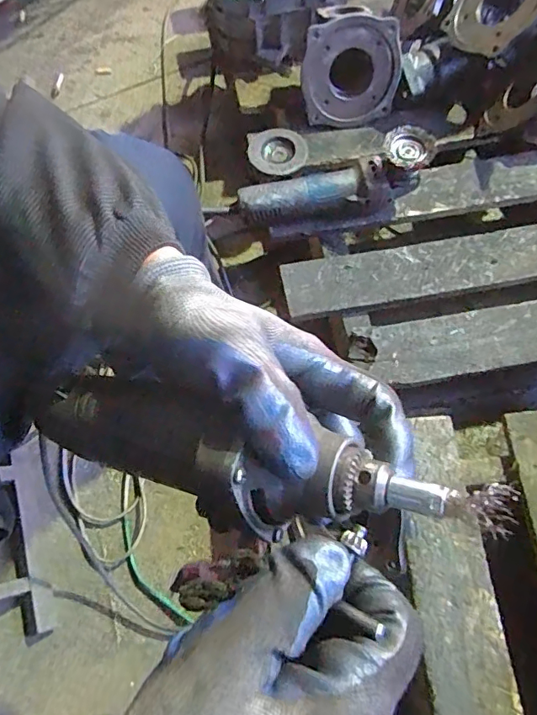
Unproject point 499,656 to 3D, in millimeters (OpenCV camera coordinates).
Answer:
(262, 340, 566)

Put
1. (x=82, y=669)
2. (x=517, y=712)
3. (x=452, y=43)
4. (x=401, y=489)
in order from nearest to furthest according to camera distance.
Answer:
(x=401, y=489) < (x=517, y=712) < (x=82, y=669) < (x=452, y=43)

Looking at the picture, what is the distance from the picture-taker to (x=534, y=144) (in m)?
0.823

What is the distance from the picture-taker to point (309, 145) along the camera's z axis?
33.19 inches

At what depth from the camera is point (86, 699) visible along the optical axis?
645 mm

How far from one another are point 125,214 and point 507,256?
2.157 ft

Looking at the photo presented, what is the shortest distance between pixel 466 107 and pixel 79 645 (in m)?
1.038

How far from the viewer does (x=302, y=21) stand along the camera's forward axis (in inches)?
33.51

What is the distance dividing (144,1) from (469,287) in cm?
108.7

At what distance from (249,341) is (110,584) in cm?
59.9

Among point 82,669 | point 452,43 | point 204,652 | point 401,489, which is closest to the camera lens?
point 204,652

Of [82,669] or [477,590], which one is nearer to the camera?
[477,590]

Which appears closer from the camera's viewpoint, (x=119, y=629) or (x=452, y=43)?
(x=119, y=629)

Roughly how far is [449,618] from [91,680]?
0.465m

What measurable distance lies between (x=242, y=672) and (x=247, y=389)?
103 mm

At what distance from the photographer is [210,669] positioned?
0.170 metres

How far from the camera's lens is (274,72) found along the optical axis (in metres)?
0.910

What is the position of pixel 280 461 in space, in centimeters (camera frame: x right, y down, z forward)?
(0.5, 4.3, 20.7)

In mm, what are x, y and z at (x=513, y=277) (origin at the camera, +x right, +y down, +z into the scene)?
(362, -119, 737)

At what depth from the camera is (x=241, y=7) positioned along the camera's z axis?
83.9cm

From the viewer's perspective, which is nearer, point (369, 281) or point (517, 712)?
point (517, 712)

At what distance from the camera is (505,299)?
734 millimetres

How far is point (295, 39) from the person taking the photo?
2.918 feet
